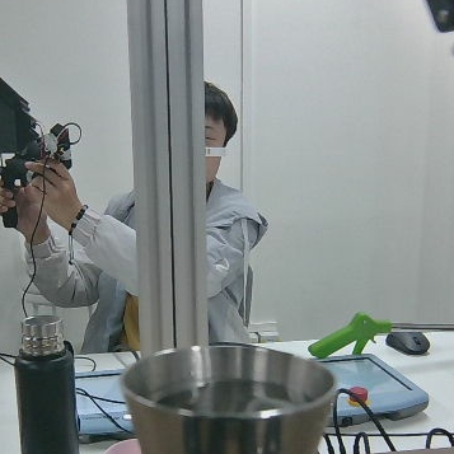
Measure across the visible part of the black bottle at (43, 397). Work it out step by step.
Real size ≈ 6.7 cm
Endpoints: (18, 399), (75, 395)
Apparent size = √((75 − 18)² + (399 − 395)²) = 57 px
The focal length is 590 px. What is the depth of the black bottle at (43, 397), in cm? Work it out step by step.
Distance = focal length × real size / apparent size = 590 × 6.7 / 57 = 69.4 cm
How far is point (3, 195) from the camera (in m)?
1.177
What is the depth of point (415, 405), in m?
0.924
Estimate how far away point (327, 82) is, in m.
2.480
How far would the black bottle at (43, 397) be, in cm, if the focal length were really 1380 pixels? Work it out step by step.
Distance = focal length × real size / apparent size = 1380 × 6.7 / 57 = 162.2 cm
